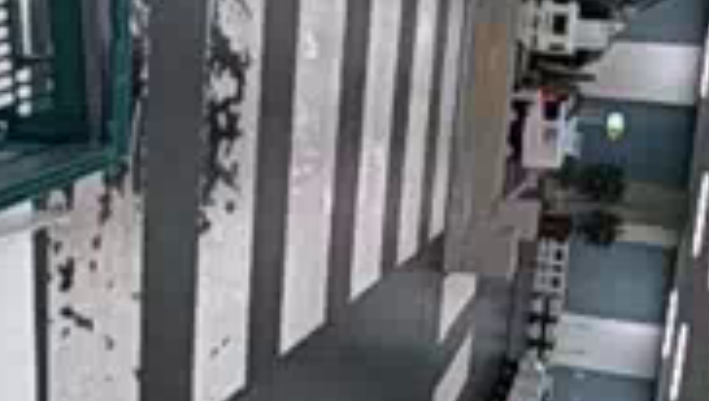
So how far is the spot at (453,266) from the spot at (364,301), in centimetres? The distance is about 233.0 cm.
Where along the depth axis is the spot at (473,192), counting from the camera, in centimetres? Looks like 689.4 cm.
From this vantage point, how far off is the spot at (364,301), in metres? Depth: 4.549 m.
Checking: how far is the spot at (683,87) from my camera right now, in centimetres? Maybe 1388.5 cm.
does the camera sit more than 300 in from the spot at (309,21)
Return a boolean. False
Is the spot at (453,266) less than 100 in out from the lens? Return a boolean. False
